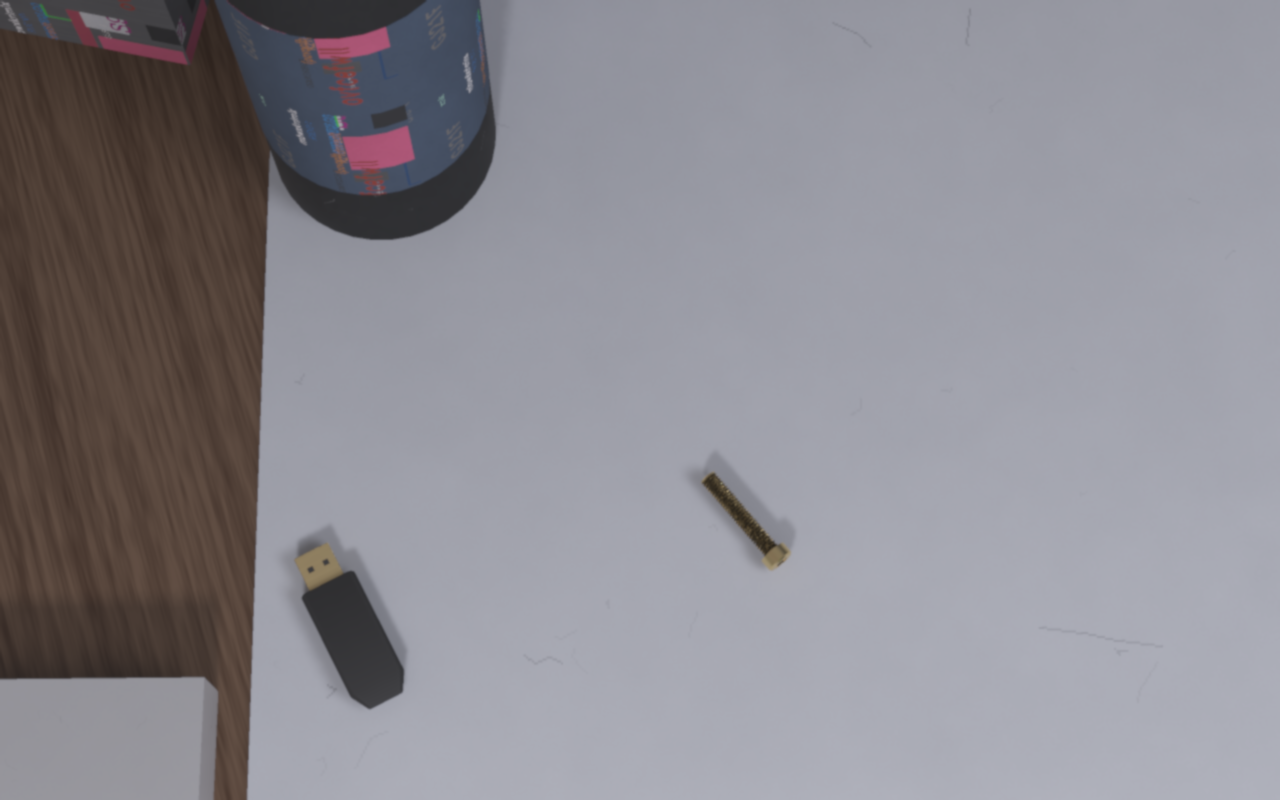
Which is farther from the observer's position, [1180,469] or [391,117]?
[1180,469]

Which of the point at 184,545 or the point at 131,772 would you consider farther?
the point at 184,545

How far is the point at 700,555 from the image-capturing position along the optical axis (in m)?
0.725

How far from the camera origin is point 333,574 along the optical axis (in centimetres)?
71.6

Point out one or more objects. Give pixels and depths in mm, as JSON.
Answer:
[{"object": "bolt", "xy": [747, 523], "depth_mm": 721}]

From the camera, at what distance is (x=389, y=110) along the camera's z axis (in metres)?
0.663

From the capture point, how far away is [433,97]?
2.201 ft

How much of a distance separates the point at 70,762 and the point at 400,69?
231mm

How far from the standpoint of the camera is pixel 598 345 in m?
0.746

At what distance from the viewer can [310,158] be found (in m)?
0.699

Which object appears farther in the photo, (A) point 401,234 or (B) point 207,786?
(A) point 401,234

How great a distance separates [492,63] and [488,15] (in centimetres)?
1.8

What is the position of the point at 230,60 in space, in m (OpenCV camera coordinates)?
(-0.141, -0.117, 0.777)

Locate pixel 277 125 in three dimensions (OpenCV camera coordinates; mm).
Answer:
(-111, -84, 689)

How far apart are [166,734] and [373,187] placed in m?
0.181

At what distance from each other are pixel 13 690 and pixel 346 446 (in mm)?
129

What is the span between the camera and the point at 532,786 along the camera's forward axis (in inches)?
27.68

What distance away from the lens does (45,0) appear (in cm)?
74.9
